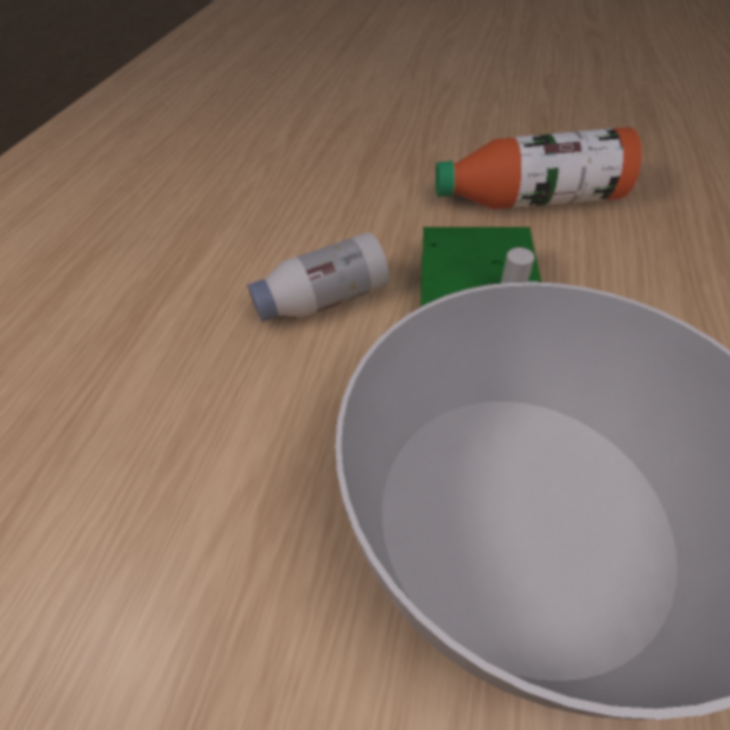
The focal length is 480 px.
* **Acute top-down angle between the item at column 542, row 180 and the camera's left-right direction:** 3°
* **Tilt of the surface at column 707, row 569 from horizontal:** 74°
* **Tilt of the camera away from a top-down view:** 39°
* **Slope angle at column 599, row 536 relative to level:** 0°
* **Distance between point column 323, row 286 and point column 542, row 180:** 21.4 cm
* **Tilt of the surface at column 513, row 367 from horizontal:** 76°
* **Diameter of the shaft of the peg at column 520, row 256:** 1.6 cm
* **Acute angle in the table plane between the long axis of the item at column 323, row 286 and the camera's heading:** 68°
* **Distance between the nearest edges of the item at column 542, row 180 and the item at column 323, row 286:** 9.4 cm
